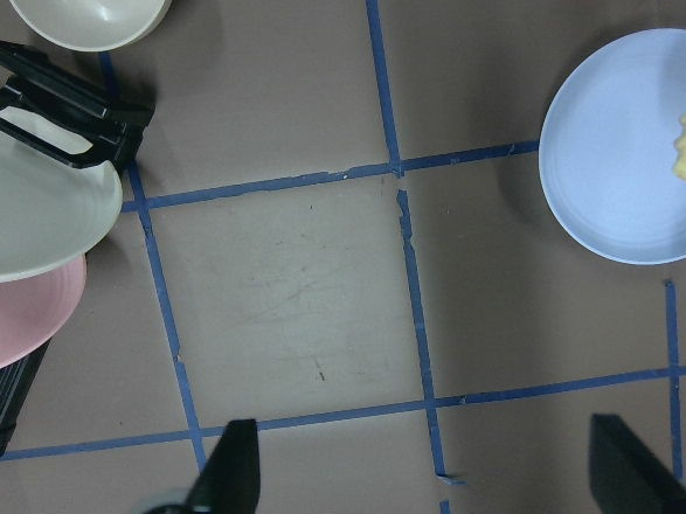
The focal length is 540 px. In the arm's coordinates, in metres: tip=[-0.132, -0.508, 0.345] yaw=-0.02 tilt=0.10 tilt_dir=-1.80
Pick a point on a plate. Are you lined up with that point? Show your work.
Plate: at (614, 192)
Spot straight below the gripper: (398, 222)
Offset right in the image ≈ 0.195 m
Offset up in the image ≈ 0.027 m
Image right, in the arm's axes = (cos(yaw), sin(yaw)) = (cos(-0.02), sin(-0.02)) = (1.000, -0.020)
Image up, in the arm's axes = (-sin(yaw), cos(yaw)) = (0.020, 1.000)
Move = offset right × image right + offset up × image up = 0.195 × (1.000, -0.020) + 0.027 × (0.020, 1.000) = (0.196, 0.023) m
New position = tip + move = (-0.132, -0.508) + (0.196, 0.023) = (0.064, -0.485) m
Length of the move = √(0.196² + 0.023²) = 0.197 m
Lined up (within 0.02 m)? 0.197 ≥ 0.02, so no
